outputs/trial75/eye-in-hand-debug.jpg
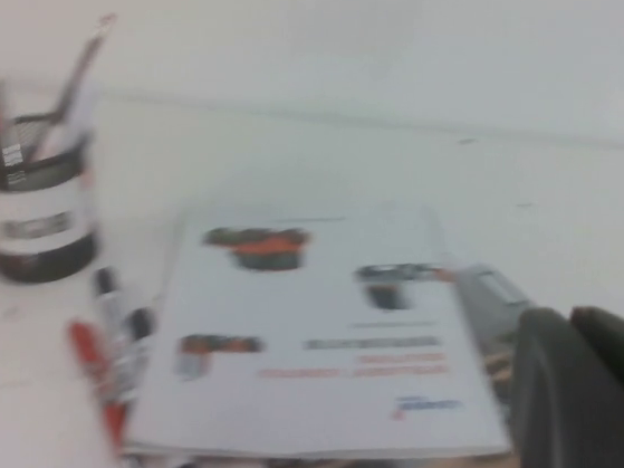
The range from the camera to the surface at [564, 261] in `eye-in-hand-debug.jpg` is 57.2 cm.
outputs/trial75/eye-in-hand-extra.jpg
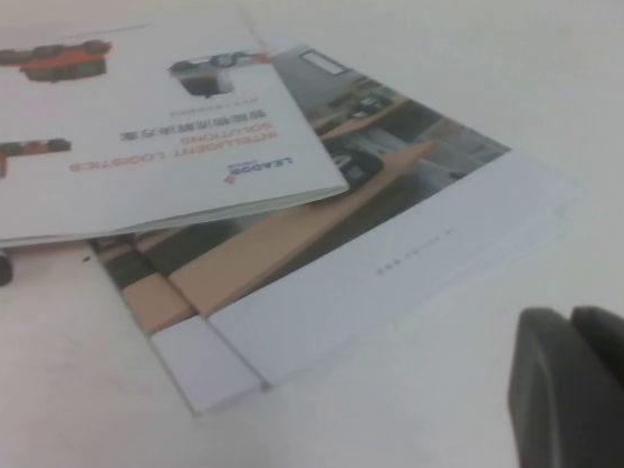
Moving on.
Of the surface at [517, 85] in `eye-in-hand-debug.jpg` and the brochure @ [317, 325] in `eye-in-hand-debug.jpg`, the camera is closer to the brochure @ [317, 325] in `eye-in-hand-debug.jpg`.
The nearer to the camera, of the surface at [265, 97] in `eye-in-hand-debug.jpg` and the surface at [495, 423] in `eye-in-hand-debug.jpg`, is the surface at [495, 423] in `eye-in-hand-debug.jpg`.
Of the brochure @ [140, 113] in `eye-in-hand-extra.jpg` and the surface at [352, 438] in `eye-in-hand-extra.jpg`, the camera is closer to the surface at [352, 438] in `eye-in-hand-extra.jpg`.
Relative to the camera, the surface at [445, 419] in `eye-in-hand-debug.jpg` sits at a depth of 41.6 cm.
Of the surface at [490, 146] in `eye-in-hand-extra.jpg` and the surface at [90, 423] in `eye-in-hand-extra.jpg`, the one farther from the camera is the surface at [490, 146] in `eye-in-hand-extra.jpg`.
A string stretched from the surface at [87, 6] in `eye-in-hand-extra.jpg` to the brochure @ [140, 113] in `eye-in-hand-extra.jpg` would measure 20.7 cm.
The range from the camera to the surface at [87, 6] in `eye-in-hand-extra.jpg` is 59.1 cm.
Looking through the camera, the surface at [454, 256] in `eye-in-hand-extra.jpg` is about 33.8 cm away.
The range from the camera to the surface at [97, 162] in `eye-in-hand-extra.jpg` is 39.8 cm.
